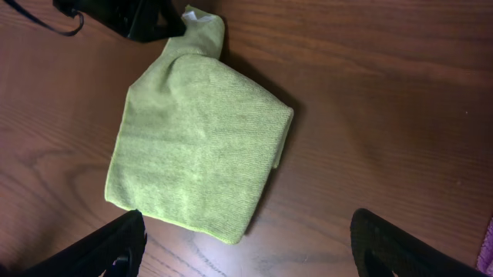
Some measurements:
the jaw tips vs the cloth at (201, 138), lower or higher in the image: lower
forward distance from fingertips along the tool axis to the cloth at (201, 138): 19.3 cm
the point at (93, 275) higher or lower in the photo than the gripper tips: lower
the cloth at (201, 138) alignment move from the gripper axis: left: 5.1 cm, down: 5.2 cm
